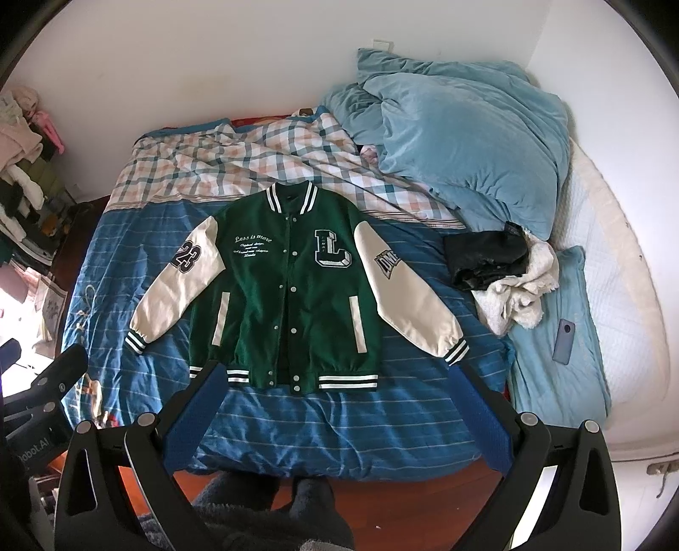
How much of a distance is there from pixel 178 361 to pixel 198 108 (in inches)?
45.41

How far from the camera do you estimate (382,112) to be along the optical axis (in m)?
0.755

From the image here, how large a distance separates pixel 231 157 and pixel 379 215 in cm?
61.8

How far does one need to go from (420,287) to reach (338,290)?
232 millimetres

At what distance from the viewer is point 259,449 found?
50.8 centimetres

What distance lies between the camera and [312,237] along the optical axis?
759 mm

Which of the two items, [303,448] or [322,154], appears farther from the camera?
[322,154]

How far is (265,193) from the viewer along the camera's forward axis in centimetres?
80.7

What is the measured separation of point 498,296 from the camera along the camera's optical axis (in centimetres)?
62.4

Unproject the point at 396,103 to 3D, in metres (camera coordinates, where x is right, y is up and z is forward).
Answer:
(0.198, 0.618, 0.709)

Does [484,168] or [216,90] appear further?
[216,90]

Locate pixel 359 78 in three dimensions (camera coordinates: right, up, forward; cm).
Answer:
(9.3, 89.3, 85.4)

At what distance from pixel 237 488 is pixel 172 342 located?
0.427 meters

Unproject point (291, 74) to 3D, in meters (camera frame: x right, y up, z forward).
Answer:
(-0.202, 0.927, 0.851)

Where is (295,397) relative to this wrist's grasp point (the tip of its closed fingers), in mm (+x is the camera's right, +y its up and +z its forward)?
(-103, -229, 448)

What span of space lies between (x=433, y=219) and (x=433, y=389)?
0.524 metres

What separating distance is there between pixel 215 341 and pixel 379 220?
60.0cm

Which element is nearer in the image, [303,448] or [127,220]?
[303,448]

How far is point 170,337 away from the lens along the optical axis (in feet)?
1.997

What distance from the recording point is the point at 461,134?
57.6cm

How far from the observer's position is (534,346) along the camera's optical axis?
23.65 inches

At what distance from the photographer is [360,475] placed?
0.524 m

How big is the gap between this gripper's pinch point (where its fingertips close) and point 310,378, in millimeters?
506

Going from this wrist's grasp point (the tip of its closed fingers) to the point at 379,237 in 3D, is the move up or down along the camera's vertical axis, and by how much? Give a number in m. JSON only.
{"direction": "up", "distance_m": 0.184}

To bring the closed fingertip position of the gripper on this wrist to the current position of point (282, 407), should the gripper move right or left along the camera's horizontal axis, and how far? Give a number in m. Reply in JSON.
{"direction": "left", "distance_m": 0.132}
